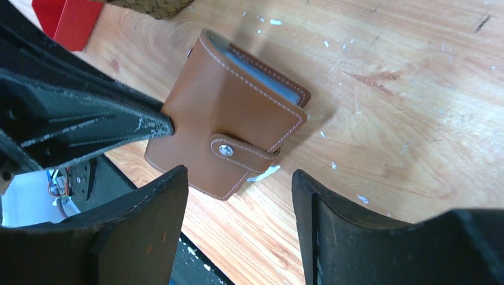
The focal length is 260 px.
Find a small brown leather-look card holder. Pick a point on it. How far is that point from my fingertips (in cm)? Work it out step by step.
Where the fingertips would meet: pixel (239, 172), depth ≈ 14.9 cm
Small brown leather-look card holder: pixel (233, 106), depth ≈ 14.4 cm
Ahead = object depth − fingertip depth = 14.4 − 14.9 = -0.5 cm
Right of the fingertips ≈ -0.3 cm
Down from the fingertips ≈ -3.7 cm
Straight-line distance = √(ahead² + right² + down²) = √((-0.5)² + (-0.3)² + (-3.7)²) = 3.7 cm
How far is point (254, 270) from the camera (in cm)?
21.3
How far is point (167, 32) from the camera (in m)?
0.224
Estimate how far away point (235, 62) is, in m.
0.134
